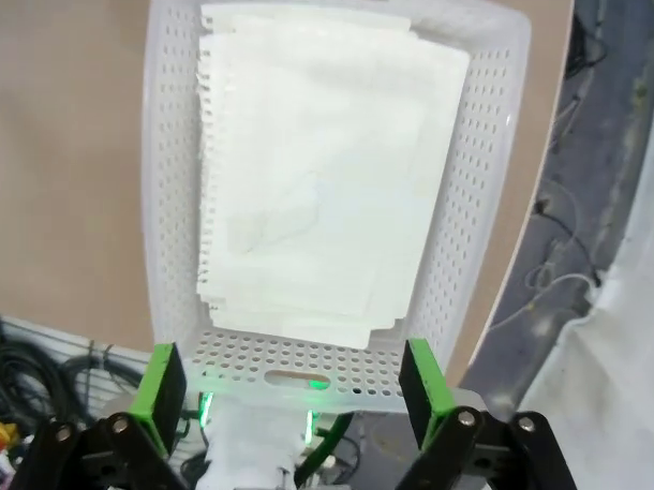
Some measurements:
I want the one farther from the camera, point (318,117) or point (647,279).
Point (647,279)
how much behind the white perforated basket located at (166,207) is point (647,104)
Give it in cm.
77.8 centimetres
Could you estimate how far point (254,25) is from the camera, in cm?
23.6 centimetres
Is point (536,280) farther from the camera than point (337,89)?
Yes
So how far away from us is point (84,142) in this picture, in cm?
27.5 centimetres
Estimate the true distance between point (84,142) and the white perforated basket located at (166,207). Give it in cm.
11.9 centimetres
